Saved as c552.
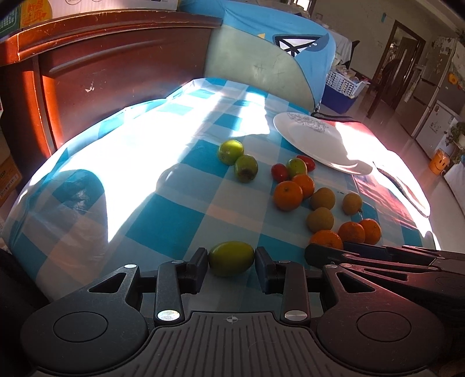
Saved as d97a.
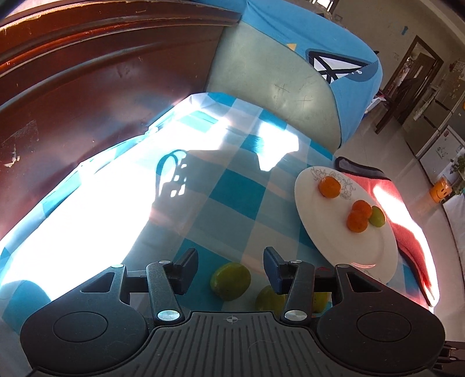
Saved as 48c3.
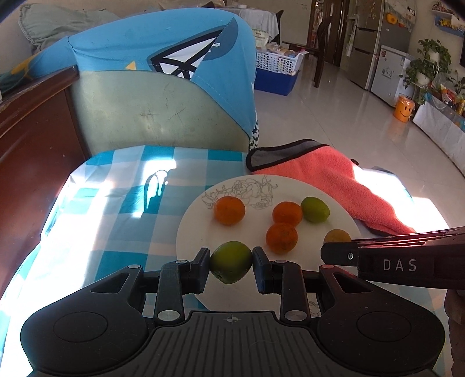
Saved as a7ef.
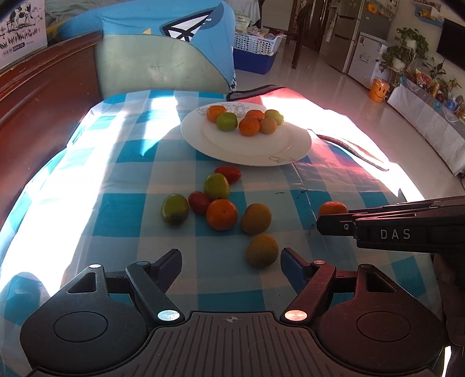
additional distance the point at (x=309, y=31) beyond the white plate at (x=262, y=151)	2.991 metres
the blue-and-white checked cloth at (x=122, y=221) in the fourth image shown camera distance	0.208 metres
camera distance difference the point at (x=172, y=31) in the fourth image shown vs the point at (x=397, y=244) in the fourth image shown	0.236 metres
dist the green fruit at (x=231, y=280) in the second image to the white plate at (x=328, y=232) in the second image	0.155 metres
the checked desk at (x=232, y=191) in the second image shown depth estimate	0.251 metres
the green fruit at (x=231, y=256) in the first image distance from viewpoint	0.146 metres
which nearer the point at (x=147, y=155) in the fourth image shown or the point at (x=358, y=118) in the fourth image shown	The point at (x=147, y=155) in the fourth image shown
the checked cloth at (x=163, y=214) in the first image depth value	0.199 metres
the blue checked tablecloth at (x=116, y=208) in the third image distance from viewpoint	0.259 metres
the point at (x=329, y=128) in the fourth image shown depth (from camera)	0.366 metres
